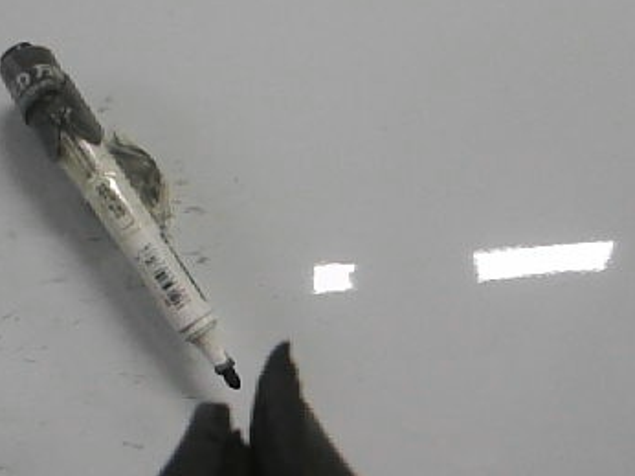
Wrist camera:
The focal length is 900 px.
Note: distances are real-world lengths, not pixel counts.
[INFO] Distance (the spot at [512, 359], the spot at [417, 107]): 0.099 metres
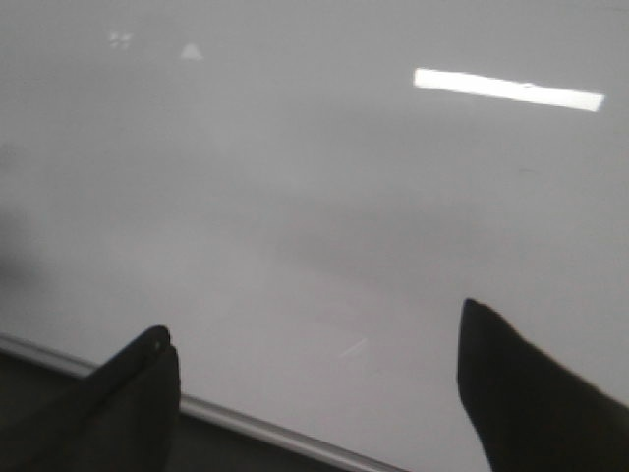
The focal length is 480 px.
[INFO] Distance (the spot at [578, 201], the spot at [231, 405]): 0.308 metres
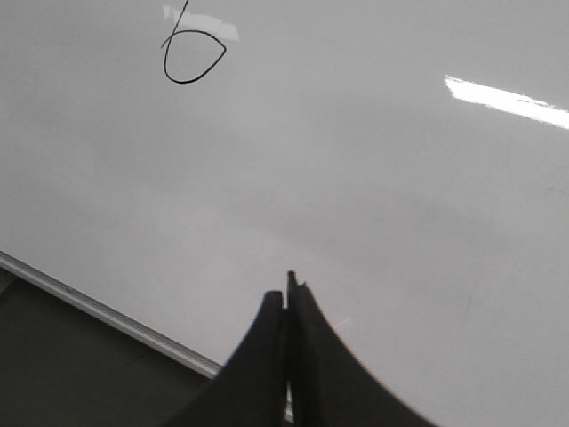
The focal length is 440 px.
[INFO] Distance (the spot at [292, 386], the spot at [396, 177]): 0.251 metres
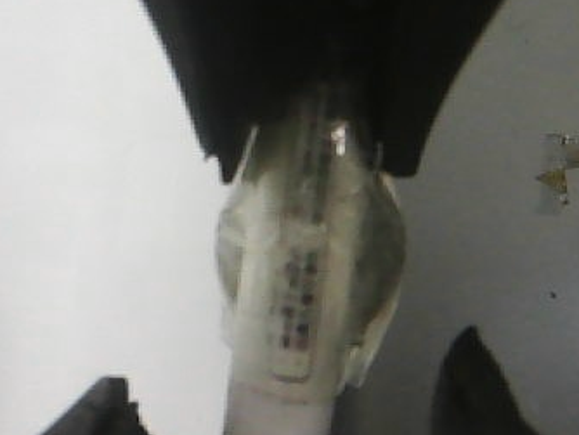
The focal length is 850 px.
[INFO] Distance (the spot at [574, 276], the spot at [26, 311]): 0.851 metres
